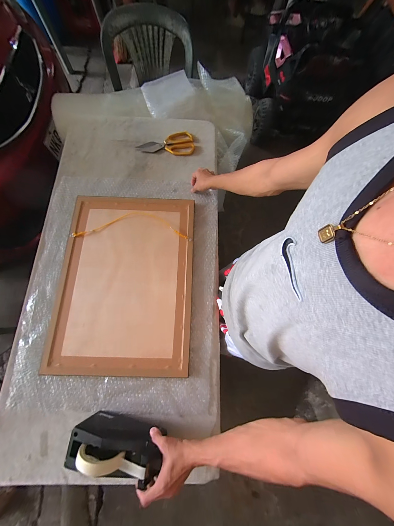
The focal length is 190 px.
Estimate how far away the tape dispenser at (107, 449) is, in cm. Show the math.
Edges: (70, 436), (162, 460)
Actual size: about 21.9 cm
Size in the image = sqrt((162 - 70)^2 + (460 - 436)^2) = 95 px
Distance = focal length * actual size / size in the image = 190 * 21.9 / 95 = 43.8 cm
